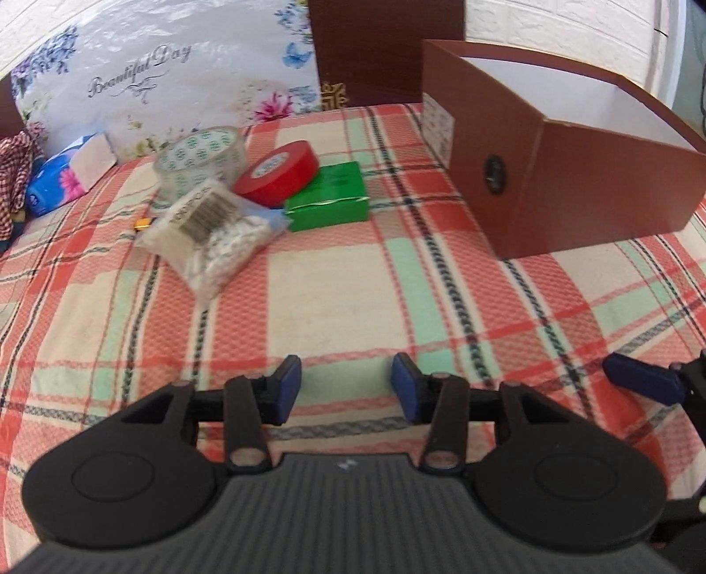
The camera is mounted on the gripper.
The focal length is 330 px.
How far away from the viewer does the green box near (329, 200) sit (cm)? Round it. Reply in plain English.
The distance between the lens and the green box near (329, 200) is 22 cm.

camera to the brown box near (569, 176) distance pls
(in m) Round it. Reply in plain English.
The distance from the camera to the brown box near (569, 176) is 0.15 m.

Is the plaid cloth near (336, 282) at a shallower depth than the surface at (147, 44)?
yes

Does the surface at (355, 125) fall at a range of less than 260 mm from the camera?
no

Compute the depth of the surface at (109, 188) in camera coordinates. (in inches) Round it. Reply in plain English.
From where the picture was taken, the surface at (109, 188) is about 12 in away.

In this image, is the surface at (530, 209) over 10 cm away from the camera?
yes

